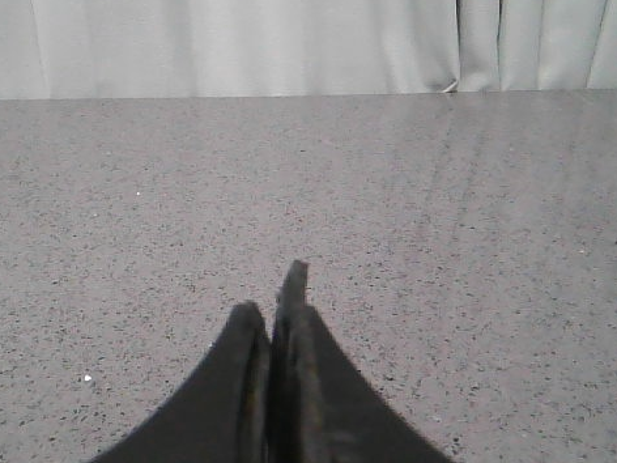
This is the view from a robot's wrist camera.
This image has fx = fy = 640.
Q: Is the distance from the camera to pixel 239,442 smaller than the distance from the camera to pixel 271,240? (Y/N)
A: Y
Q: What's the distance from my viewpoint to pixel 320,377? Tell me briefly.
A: From the lens, pixel 320,377 is about 3.6 inches away.
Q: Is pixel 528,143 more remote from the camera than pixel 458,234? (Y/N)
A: Y
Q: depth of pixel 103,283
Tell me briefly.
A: Looking through the camera, pixel 103,283 is about 17.6 inches away.
